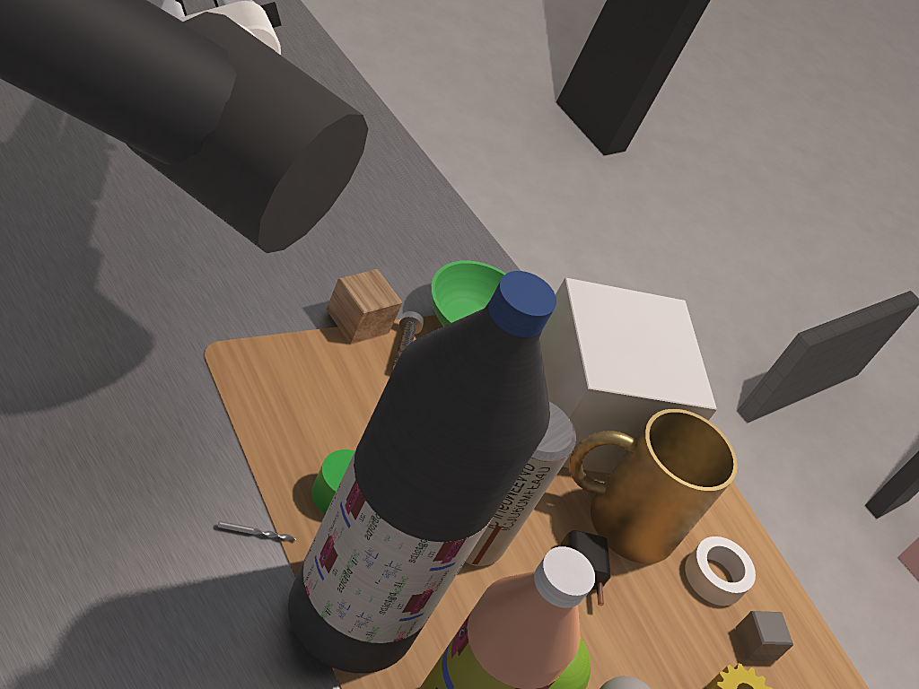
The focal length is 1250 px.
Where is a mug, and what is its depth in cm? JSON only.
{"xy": [648, 492], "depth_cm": 88.9}
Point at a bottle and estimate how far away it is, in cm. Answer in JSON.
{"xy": [425, 480], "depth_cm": 65.4}
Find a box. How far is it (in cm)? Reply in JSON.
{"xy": [620, 362], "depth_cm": 93.4}
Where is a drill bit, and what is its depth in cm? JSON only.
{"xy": [254, 530], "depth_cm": 83.7}
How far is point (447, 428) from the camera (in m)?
0.631
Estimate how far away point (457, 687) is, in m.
0.723
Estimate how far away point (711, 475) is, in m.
0.928
